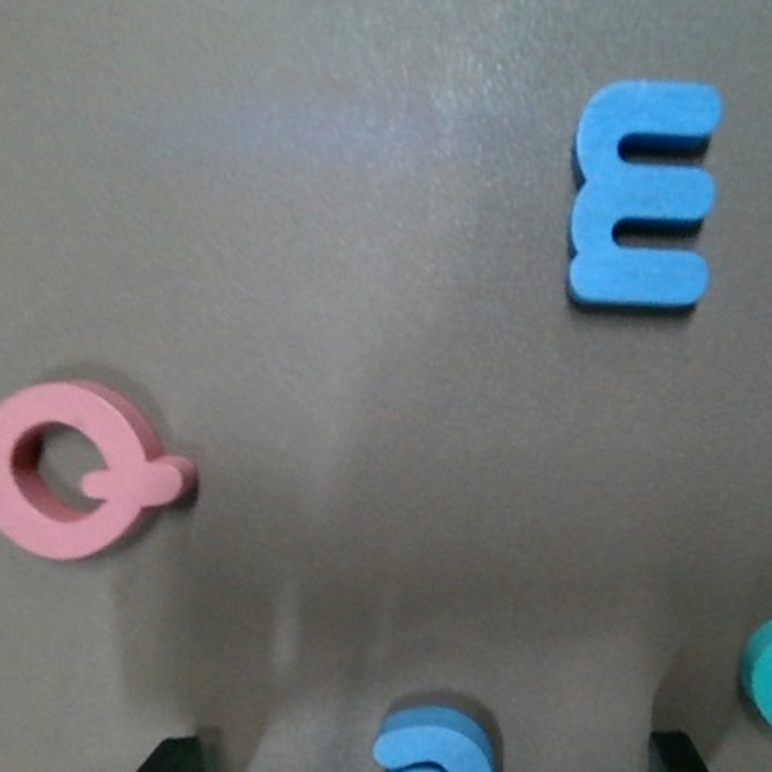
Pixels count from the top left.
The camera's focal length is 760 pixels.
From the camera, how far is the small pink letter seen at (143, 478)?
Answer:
135 millimeters
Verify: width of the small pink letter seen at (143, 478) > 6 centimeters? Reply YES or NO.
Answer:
NO
